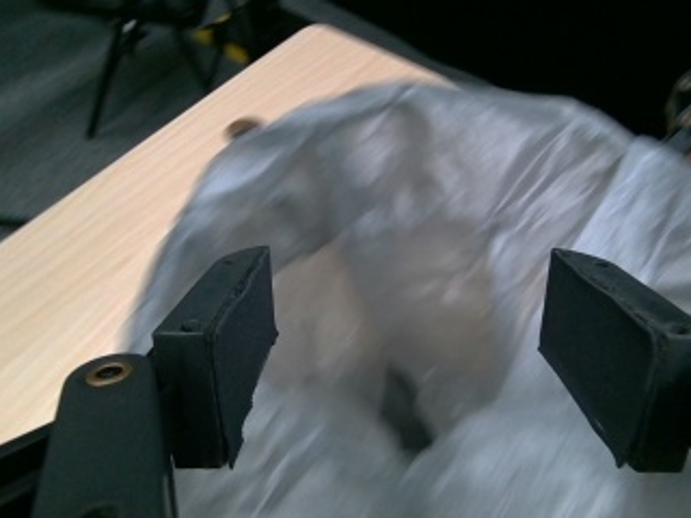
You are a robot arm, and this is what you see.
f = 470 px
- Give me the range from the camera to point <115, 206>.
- 0.514 m
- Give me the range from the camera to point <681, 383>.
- 0.066 m
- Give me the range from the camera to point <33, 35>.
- 1.741 m
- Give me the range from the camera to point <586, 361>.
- 0.082 m
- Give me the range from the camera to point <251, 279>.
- 0.094 m
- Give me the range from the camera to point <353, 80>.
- 0.647 m
